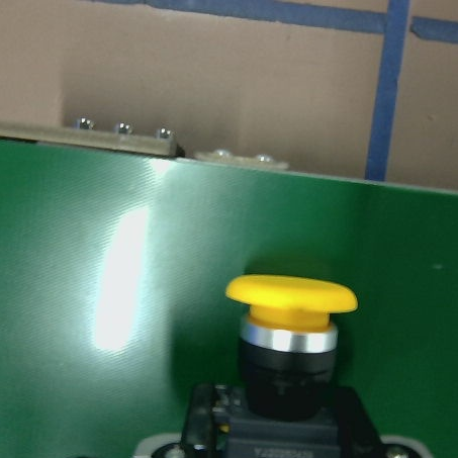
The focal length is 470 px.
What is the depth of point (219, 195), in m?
0.164
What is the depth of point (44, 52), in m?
0.227
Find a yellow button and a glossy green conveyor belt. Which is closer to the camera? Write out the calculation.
Yellow button: pixel (296, 303), depth ~ 13.6 cm
Glossy green conveyor belt: pixel (94, 258), depth ~ 16.7 cm
Compare the depths: 13.6 < 16.7
Closer: yellow button
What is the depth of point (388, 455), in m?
0.119
